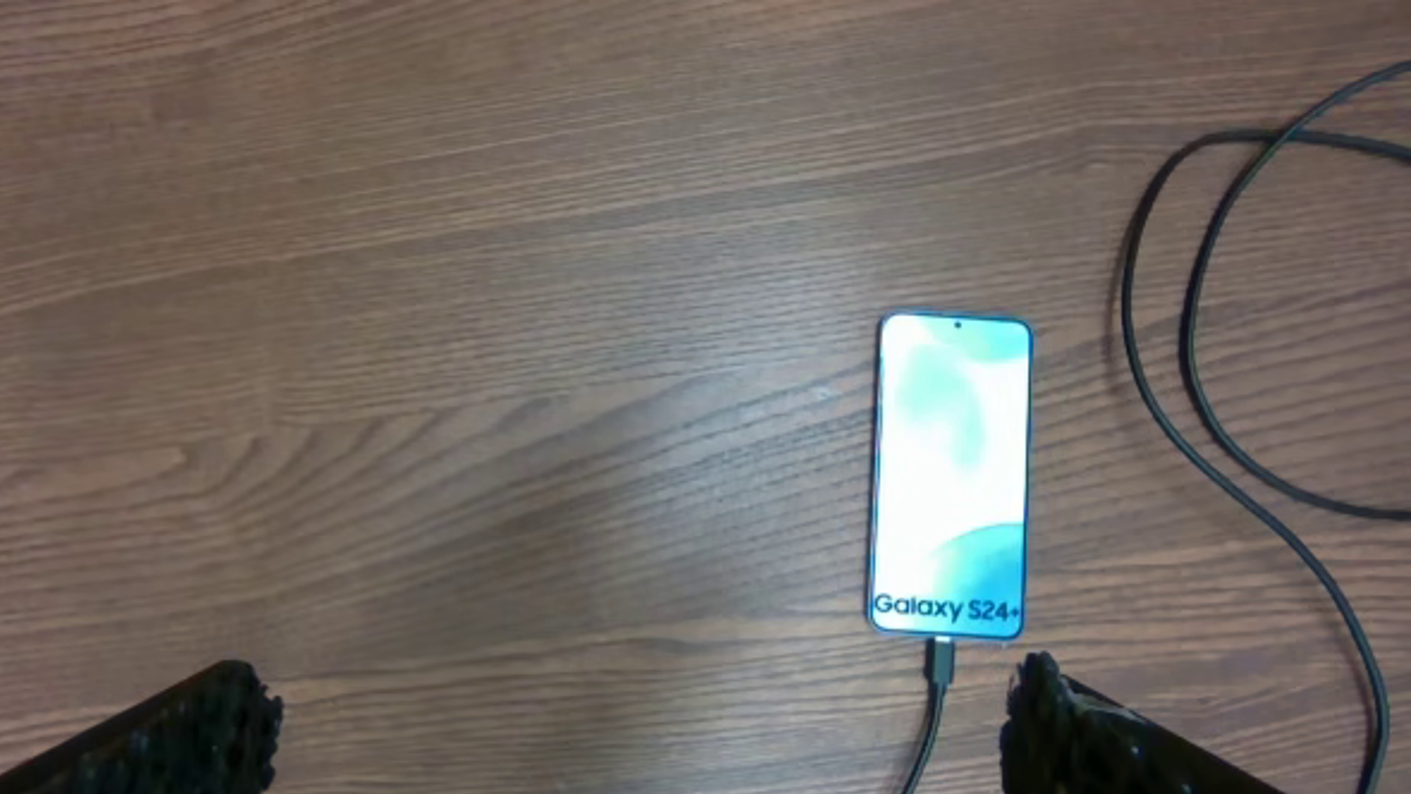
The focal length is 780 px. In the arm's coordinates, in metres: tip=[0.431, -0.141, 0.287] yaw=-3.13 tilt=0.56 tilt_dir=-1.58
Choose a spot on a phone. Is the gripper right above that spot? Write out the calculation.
Phone: pixel (957, 359)
Going straight down, the gripper lands at: (636, 563)
Gap right in the picture ≈ 0.159 m
Gap up in the picture ≈ 0.101 m
Picture right, in the arm's axes = (cos(yaw), sin(yaw)) = (cos(-3.13), sin(-3.13)) = (-1.000, -0.012)
Picture up, in the arm's axes = (-sin(yaw), cos(yaw)) = (0.012, -1.000)
Move = gap right × picture right + gap up × picture up = 0.159 × (-1.000, -0.012) + 0.101 × (0.012, -1.000) = (-0.158, -0.103) m
New position = tip + move = (0.431, -0.141) + (-0.158, -0.103) = (0.273, -0.244) m
Distance to move = √((-0.158)² + (-0.103)²) = 0.189 m
Lined up (within 0.02 m)? 0.189 ≥ 0.02, so no
